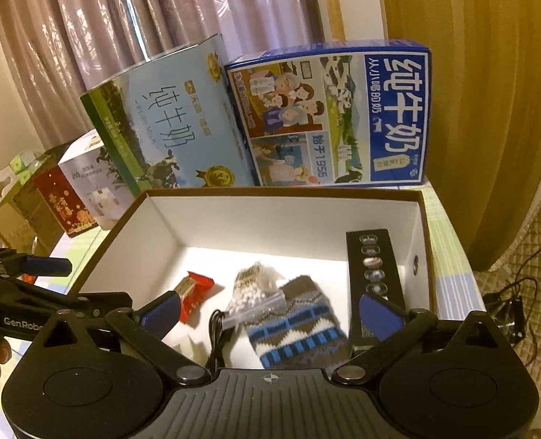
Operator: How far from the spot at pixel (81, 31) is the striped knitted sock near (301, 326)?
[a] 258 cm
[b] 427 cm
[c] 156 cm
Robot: c
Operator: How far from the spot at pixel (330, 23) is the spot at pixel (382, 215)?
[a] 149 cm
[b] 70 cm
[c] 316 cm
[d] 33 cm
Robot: b
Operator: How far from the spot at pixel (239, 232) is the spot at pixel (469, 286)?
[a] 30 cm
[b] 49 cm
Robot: a
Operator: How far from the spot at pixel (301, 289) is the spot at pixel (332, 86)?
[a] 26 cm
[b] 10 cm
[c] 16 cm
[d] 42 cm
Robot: a
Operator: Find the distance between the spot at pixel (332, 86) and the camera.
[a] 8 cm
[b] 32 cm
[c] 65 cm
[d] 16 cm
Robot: b
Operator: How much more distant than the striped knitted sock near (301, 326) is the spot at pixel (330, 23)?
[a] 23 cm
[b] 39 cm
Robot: b
